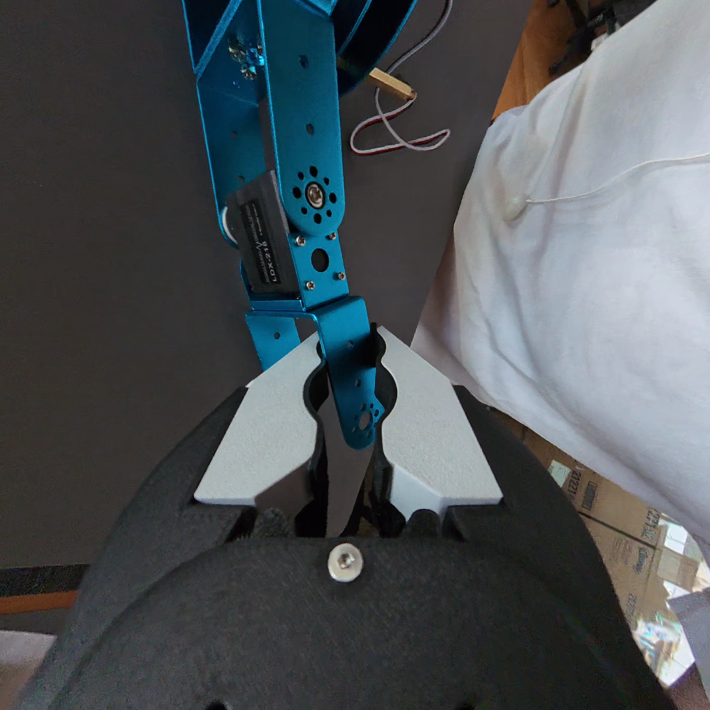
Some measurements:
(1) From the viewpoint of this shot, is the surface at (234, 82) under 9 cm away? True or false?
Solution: false
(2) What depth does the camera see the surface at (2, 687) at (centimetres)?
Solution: Its depth is about 39.2 cm.
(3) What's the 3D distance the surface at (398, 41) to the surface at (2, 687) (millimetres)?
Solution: Close to 842 mm.
